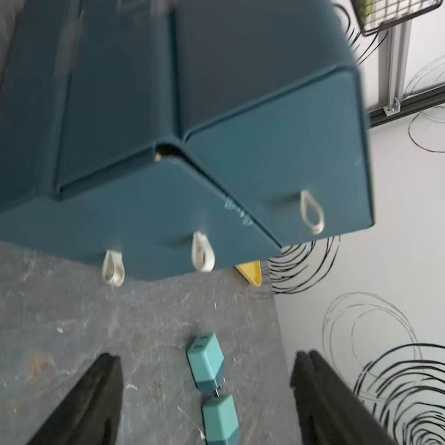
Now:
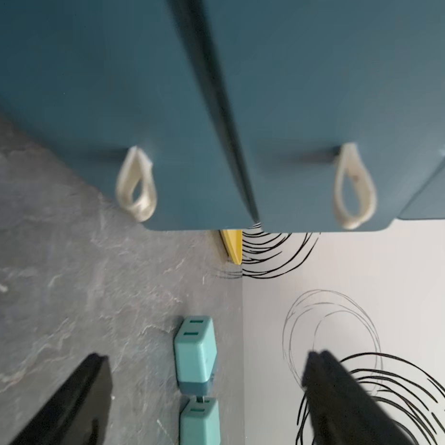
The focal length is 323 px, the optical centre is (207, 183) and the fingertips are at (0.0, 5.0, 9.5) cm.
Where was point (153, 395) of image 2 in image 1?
[171, 390]
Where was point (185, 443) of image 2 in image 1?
[207, 426]
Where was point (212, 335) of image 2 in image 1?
[216, 346]
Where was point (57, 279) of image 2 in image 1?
[88, 322]
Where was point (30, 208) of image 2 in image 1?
[68, 289]
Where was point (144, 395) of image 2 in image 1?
[162, 389]
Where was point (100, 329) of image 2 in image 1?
[120, 347]
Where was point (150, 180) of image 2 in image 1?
[120, 264]
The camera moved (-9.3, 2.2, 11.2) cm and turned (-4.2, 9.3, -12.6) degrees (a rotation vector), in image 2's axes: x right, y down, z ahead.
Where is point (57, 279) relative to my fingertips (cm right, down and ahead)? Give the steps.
In image 1: (88, 322)
Lens distortion: small
Without the rotation = (88, 322) rotated by (4.2, -9.3, 12.6) degrees = (1, 269)
Parallax in x = 1 - 57 = -56 px
Pixels from centre = 1 - 207 = -206 px
Depth = (focal length · move right - pixels from centre · move ahead) / parallax = (323 · (-9.3) - (-206) · 11.2) / (-56) = (-3003.9 - (-2307.2)) / (-56) = -696.7 / (-56) = 12.4 cm
Right of the camera ≈ -5.7 cm
Down from the camera ≈ 3.4 cm
From the fingertips = (right, down, depth) - fingertips = (-5.7, 3.4, 12.4) - (0.0, 5.0, 9.5) = (-5.7, -1.6, 2.9) cm
Between the fingers? no
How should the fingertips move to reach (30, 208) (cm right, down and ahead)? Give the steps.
In image 1: (68, 289)
Lens distortion: small, but non-square pixels can throw off triangulation
Estimated depth ≈ 11.8 cm
Right of the camera = (x - centre x) · depth / focal length = (30 - 207) · 11.8 / 323 = -6.5 cm
Down from the camera = (y - centre y) · depth / focal length = (208 - 183) · 11.8 / 323 = 0.9 cm
From the fingertips = (right, down, depth) - fingertips = (-6.5, 0.9, 11.8) - (0.0, 5.0, 9.5) = (-6.5, -4.1, 2.3) cm
Between the fingers? no
